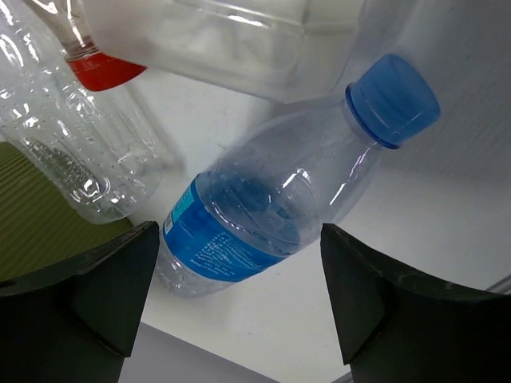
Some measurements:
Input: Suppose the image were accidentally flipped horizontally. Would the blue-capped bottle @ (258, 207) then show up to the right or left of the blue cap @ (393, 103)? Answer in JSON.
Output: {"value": "right"}
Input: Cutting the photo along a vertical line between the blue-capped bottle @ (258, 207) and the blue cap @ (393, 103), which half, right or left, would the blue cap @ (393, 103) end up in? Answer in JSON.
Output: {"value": "right"}
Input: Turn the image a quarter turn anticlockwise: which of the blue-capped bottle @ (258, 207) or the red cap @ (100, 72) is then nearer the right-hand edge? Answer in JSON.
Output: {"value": "the blue-capped bottle"}
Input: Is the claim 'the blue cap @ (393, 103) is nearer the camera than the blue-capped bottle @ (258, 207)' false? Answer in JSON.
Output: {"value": "no"}
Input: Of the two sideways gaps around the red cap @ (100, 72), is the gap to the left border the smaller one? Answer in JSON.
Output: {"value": "yes"}
